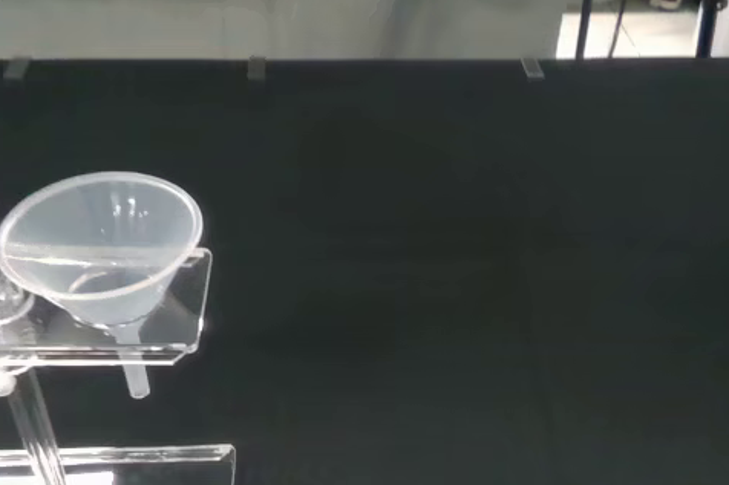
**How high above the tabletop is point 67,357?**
170 mm

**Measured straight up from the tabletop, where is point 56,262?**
186 mm

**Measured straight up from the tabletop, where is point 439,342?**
0 mm

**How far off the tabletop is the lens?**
480 mm

